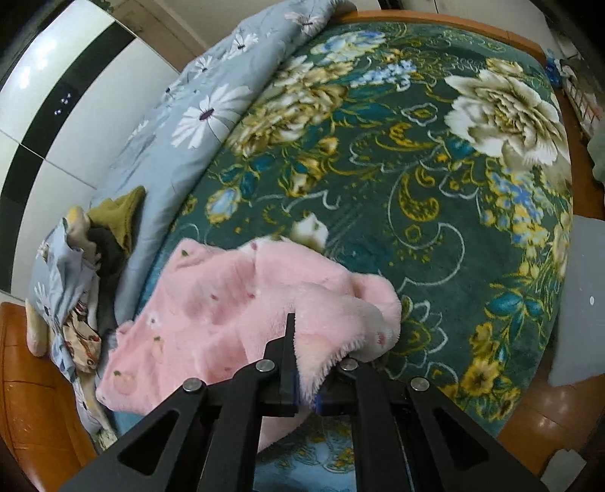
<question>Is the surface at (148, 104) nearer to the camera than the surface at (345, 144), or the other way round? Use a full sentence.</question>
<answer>In this photo, of the surface at (345, 144) and the surface at (148, 104), the one closer to the camera is the surface at (345, 144).</answer>
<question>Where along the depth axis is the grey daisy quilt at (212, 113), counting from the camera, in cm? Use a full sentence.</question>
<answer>The distance from the camera to the grey daisy quilt at (212, 113) is 39.0 cm.</answer>
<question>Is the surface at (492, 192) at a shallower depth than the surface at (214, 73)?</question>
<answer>Yes.</answer>
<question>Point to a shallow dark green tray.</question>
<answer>I can't spot any shallow dark green tray.</answer>
